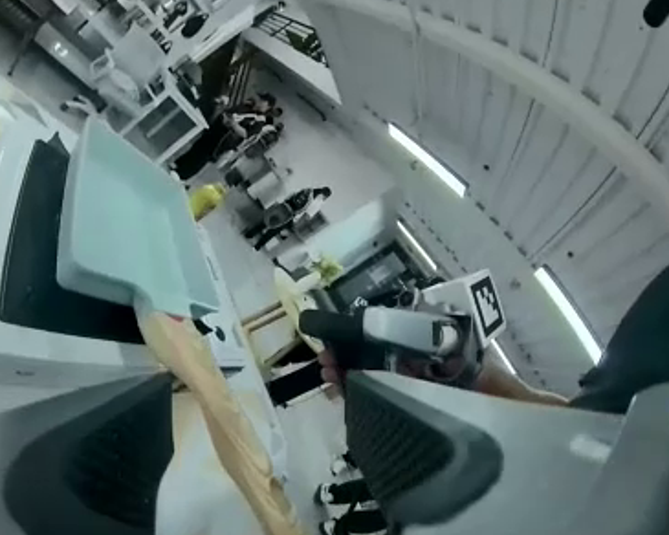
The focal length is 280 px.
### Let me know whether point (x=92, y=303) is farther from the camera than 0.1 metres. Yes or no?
Yes.

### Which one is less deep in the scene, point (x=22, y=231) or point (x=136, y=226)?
Point (x=22, y=231).

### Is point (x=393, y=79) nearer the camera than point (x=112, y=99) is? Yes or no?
No.

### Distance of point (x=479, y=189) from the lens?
3.16 metres.

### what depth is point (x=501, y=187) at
2.77 metres.

